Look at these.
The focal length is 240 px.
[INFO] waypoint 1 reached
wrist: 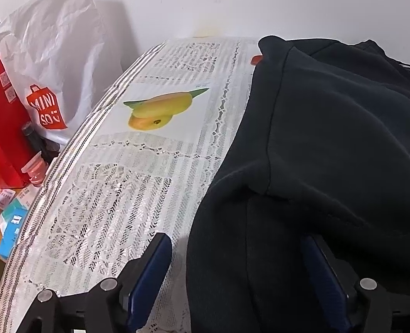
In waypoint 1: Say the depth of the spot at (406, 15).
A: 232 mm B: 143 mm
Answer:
A
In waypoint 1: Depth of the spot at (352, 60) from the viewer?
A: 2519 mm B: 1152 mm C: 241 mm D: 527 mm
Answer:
C
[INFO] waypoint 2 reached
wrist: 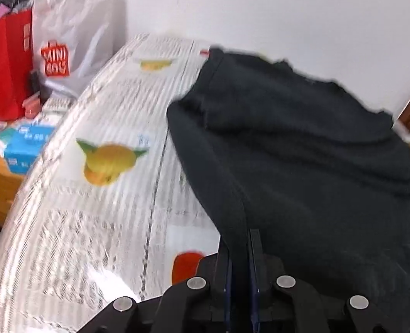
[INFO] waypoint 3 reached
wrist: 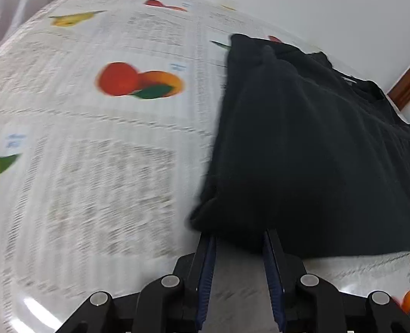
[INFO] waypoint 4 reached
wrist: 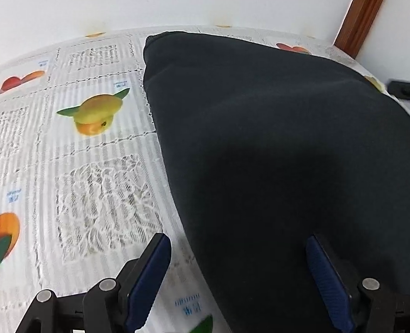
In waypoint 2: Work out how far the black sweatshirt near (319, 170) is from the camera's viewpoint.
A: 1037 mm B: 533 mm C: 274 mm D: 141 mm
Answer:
C
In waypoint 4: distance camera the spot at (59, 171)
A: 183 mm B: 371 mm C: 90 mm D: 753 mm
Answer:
A
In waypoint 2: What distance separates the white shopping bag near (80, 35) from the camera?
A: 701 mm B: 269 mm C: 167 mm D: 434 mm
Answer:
D
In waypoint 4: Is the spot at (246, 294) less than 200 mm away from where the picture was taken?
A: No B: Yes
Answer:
B
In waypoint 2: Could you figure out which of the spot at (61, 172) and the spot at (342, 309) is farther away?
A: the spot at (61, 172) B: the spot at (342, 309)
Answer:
A
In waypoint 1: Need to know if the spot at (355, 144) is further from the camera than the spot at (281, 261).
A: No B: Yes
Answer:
B
